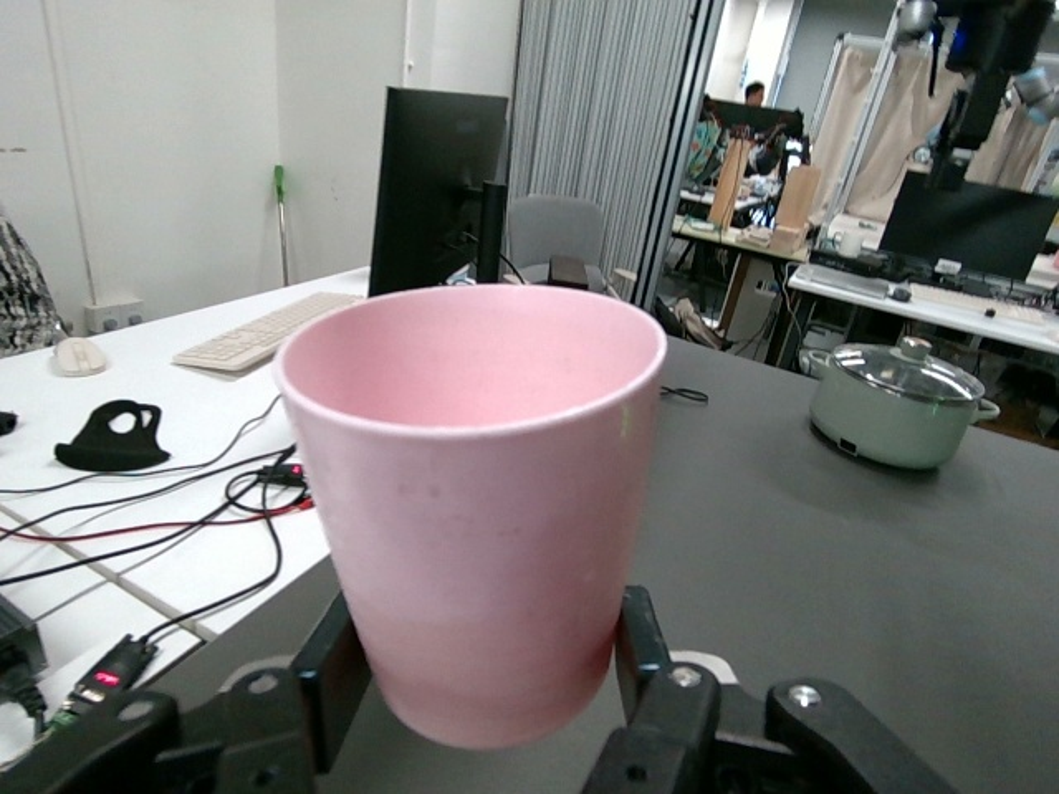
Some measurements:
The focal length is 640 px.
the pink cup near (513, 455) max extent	9.4 cm
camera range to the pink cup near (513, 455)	8.6 cm
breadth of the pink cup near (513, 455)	5.3 cm
